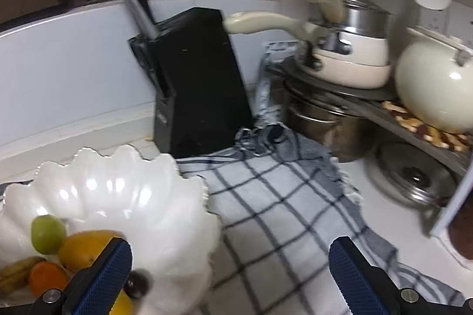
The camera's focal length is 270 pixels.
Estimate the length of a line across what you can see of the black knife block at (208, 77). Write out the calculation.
True span ≈ 12.6 cm
Opposite edges: (156, 92), (238, 70)
Span in pixels = √((238 - 156)² + (92 - 70)²) = 85 px
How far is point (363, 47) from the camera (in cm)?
34.3
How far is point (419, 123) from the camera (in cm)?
30.4
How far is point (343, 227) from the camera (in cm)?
31.2
